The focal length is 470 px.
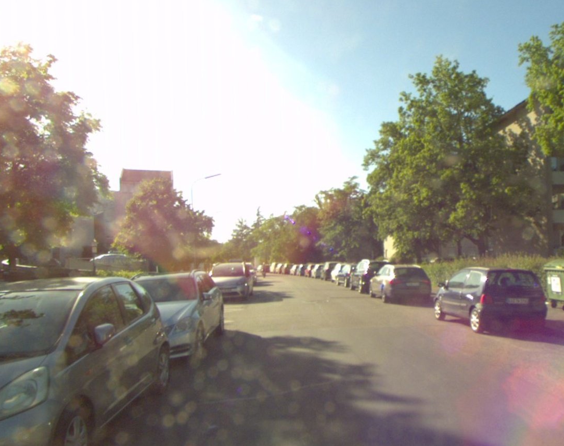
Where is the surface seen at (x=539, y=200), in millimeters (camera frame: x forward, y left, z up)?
(32176, -18786, 1680)

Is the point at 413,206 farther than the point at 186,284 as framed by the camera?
Yes

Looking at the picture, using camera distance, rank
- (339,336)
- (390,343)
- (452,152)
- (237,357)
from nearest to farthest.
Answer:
(237,357)
(390,343)
(339,336)
(452,152)

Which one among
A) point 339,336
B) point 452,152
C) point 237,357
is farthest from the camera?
point 452,152

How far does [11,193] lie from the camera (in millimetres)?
22651

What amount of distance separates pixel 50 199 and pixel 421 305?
14.8 metres

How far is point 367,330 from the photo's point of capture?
11.3m

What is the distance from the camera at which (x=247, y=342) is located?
10.3 metres

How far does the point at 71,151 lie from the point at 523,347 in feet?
61.3

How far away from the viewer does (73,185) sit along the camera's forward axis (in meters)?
21.0

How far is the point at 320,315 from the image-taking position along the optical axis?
14.4 m

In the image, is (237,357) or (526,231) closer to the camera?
(237,357)

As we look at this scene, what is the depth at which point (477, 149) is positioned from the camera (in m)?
29.9

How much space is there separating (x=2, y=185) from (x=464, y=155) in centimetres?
2673

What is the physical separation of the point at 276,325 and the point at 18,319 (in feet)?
29.2

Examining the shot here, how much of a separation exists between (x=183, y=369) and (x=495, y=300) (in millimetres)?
6313

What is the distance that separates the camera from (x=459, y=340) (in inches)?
382

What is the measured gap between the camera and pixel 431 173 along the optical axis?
114 ft

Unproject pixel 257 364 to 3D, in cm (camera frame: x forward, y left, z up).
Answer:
(801, 35, -240)

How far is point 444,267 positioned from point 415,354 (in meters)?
17.6

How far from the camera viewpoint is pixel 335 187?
65.1 meters

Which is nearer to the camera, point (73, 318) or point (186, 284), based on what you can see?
point (73, 318)

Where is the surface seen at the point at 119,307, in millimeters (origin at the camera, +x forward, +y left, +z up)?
(5455, 1719, -939)
